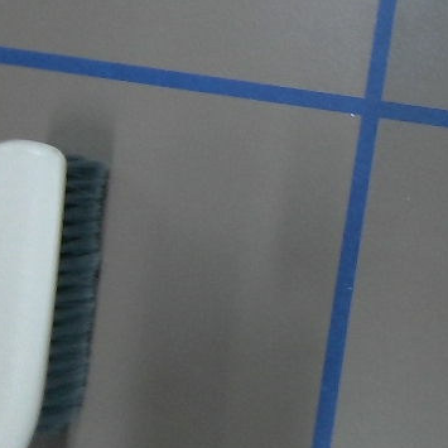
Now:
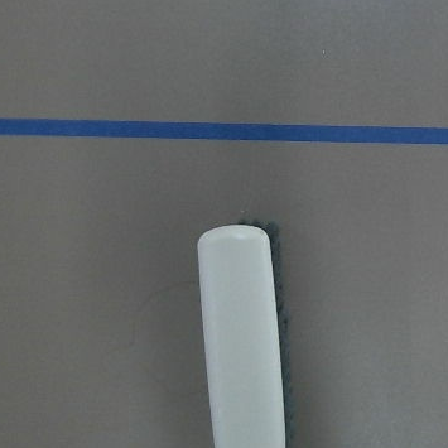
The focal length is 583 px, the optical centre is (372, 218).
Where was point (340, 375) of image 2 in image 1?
[146, 343]
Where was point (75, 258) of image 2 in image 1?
out of view
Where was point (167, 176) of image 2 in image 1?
[3, 102]
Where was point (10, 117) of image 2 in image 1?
out of view
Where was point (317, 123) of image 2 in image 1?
[169, 67]
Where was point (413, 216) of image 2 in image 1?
[256, 177]
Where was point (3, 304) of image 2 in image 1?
out of view
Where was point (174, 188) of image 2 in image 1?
[8, 116]
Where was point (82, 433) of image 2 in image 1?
out of view
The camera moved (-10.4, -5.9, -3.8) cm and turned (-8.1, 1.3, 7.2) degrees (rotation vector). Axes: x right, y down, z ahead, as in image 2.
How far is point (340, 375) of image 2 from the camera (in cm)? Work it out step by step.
Same point in image 1: (146, 343)
Lens distortion: small
Without the rotation = (146, 343) rotated by (8.1, -1.3, -7.2) degrees = (148, 287)
Shift in x = 148 - 340 = -192 px
Pixels from centre = 148 - 372 = -224 px
Depth = (focal length * move right - pixels from centre * move ahead) / shift = (583 * (-10.4) - (-224) * (-3.8)) / (-192) = (-6063.2 - 851.2) / (-192) = -6914.4 / (-192) = 36.0 cm
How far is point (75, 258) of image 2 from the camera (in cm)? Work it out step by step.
Same point in image 1: out of view, so can't triangulate
Depth: about 35.6 cm
